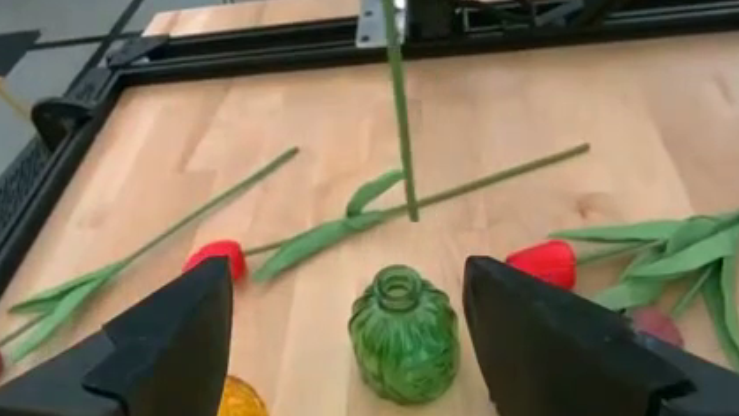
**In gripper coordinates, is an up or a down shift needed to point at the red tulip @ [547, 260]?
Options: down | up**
down

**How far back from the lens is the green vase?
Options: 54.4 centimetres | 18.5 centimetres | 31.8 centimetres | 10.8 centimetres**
31.8 centimetres

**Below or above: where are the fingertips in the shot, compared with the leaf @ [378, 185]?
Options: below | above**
below

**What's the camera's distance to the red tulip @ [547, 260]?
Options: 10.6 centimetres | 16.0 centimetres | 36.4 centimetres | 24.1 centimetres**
36.4 centimetres

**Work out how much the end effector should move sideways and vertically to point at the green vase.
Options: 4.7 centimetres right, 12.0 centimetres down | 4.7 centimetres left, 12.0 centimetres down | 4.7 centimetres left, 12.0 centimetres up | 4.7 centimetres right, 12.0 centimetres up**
4.7 centimetres right, 12.0 centimetres down

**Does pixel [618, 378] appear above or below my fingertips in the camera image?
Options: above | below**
below

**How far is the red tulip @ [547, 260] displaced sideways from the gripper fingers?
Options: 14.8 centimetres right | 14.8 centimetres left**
14.8 centimetres right

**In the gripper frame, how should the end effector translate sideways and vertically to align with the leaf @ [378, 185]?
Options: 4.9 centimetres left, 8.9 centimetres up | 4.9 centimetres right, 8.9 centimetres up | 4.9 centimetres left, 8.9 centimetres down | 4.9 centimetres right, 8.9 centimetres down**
4.9 centimetres right, 8.9 centimetres down

